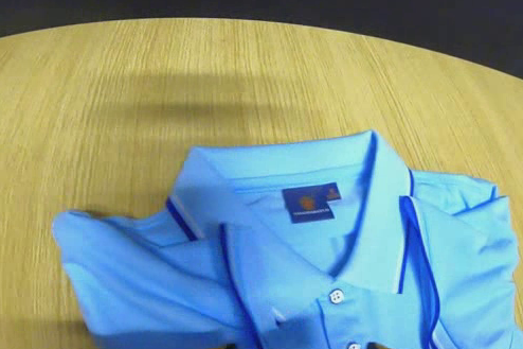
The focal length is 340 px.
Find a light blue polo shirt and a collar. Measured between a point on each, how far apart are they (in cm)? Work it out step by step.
Light blue polo shirt: pixel (314, 252), depth: about 20.6 cm
Collar: pixel (205, 205), depth: about 19.5 cm
Gap across the image: about 7.3 cm
Depth gap = 20.6 - 19.5 = 1.1 cm
Distance = sqrt(gap across the image^2 + depth gap^2) = sqrt(7.3^2 + 1.1^2) = 7.4 cm
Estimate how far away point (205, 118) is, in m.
0.236
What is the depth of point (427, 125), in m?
0.299
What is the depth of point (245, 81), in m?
0.262
